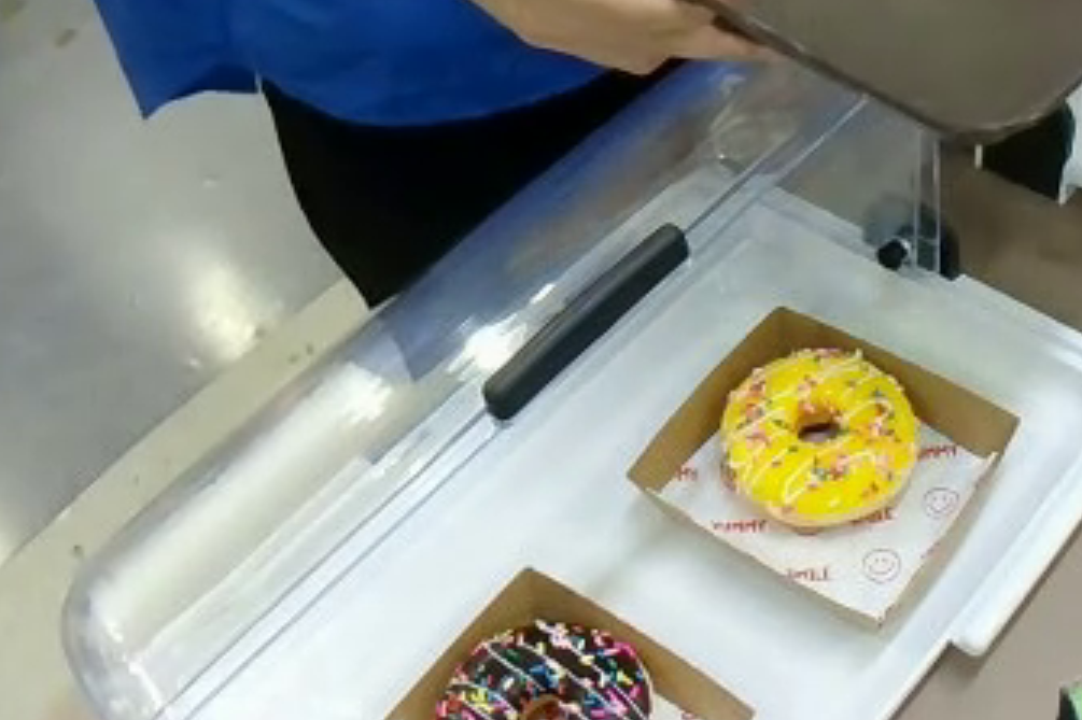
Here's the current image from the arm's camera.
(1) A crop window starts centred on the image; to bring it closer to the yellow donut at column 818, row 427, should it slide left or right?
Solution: Right
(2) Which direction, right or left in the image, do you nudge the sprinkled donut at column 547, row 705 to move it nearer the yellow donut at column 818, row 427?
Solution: Right
